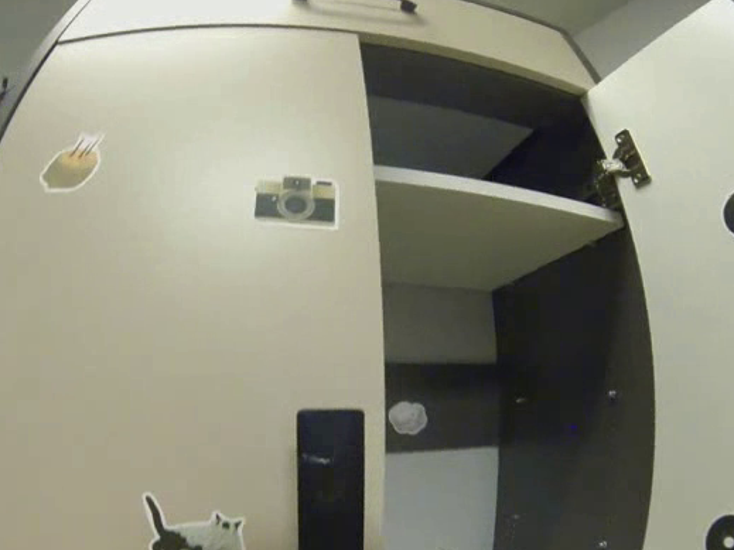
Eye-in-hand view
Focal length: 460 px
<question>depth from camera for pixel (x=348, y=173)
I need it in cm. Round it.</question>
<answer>Around 27 centimeters</answer>
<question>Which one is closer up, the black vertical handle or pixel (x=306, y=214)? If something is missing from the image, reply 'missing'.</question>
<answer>The black vertical handle</answer>
